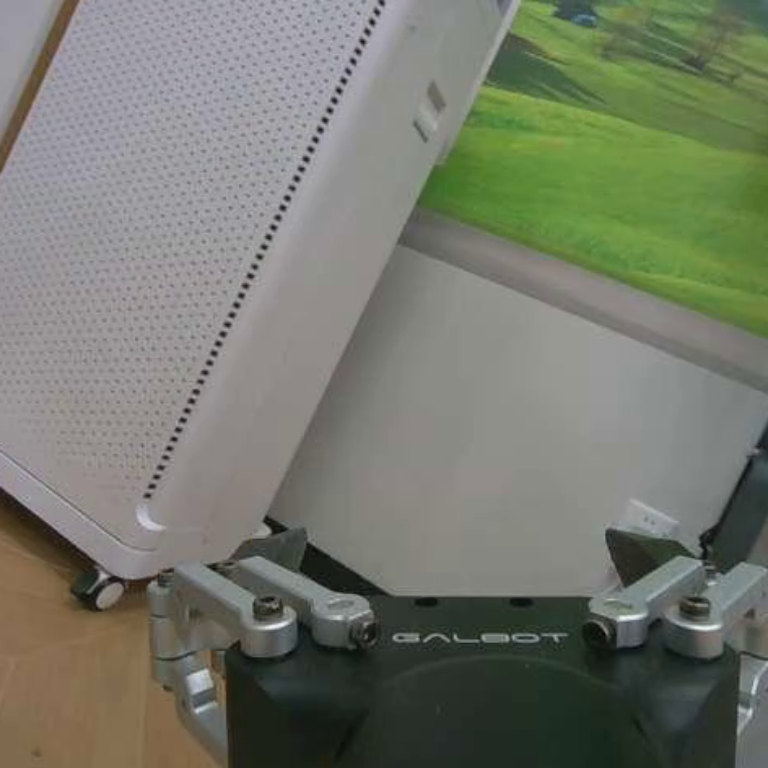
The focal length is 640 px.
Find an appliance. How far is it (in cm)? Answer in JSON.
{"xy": [176, 243], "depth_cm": 86.4}
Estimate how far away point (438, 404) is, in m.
1.236
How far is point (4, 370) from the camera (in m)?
0.943
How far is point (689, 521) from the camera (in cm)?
107.0
